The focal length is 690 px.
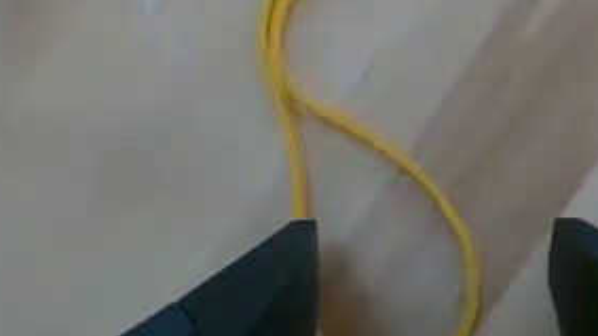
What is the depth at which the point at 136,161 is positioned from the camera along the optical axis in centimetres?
13.3

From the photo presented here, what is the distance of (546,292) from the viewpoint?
106 mm

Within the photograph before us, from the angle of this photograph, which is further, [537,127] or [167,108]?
[167,108]

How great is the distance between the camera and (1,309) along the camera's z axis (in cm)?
13.2

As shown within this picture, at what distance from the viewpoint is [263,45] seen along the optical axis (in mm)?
132

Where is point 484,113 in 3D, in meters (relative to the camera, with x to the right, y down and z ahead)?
(0.033, -0.010, 0.117)

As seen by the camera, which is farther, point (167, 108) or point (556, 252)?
point (167, 108)

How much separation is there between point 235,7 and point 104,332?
0.07 m

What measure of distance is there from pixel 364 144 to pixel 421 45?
0.02 metres

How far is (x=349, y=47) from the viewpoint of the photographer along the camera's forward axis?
12.8 cm

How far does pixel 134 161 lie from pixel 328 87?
39mm

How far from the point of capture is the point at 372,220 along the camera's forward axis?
117 millimetres

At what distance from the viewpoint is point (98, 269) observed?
0.13m

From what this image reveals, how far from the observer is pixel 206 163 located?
0.13m

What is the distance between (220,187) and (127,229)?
1.9 cm

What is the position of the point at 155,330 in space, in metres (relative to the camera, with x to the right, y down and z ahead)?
(-0.014, 0.016, 0.072)

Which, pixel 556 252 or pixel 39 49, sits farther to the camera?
pixel 39 49
